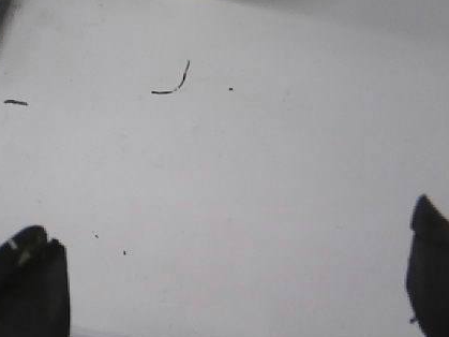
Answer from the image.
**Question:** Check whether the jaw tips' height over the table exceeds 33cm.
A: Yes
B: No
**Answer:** B

